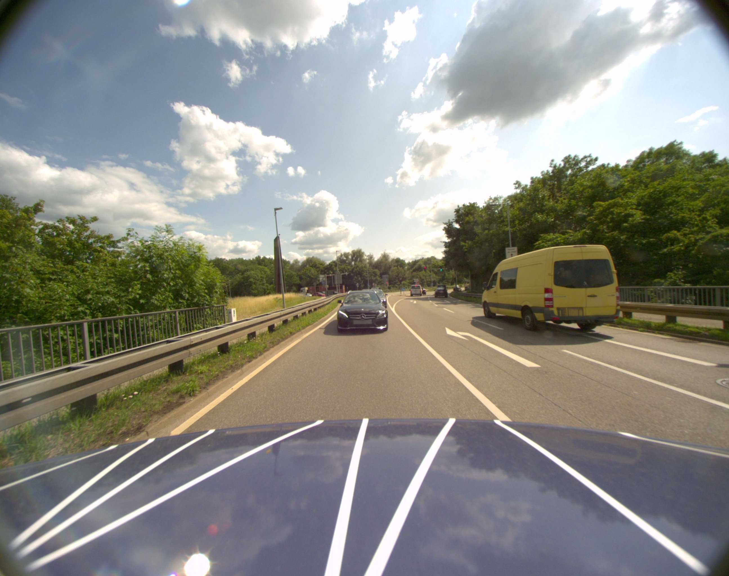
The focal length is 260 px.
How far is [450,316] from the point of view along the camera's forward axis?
571 inches

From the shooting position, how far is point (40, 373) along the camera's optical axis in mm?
5599

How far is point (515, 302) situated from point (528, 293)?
33.1 inches

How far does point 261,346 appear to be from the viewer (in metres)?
6.77

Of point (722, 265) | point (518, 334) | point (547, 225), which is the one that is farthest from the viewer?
point (547, 225)

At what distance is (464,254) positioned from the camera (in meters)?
34.2

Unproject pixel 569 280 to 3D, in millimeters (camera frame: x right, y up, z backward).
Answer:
(5400, 189, -6691)

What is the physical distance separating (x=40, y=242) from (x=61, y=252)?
5.06 feet

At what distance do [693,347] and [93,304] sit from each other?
617 inches

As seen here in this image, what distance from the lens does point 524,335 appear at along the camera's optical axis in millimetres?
8617

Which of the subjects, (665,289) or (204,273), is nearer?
(204,273)

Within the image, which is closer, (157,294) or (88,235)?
(157,294)

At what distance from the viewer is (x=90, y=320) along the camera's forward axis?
7051 mm

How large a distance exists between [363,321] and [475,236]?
27.8 meters

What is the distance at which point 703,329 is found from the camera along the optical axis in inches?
304

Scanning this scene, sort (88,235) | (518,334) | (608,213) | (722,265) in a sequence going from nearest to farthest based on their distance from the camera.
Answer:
(518,334), (88,235), (722,265), (608,213)

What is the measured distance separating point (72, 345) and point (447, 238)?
136ft

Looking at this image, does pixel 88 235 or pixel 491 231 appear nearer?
pixel 88 235

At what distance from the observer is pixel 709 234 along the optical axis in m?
11.3

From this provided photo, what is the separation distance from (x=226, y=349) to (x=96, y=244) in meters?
8.98

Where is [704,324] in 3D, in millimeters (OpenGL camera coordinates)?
(8843, -935, -6548)

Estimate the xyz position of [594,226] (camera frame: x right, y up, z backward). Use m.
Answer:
(13.94, 3.67, -15.37)

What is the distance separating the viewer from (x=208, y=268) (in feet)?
35.9
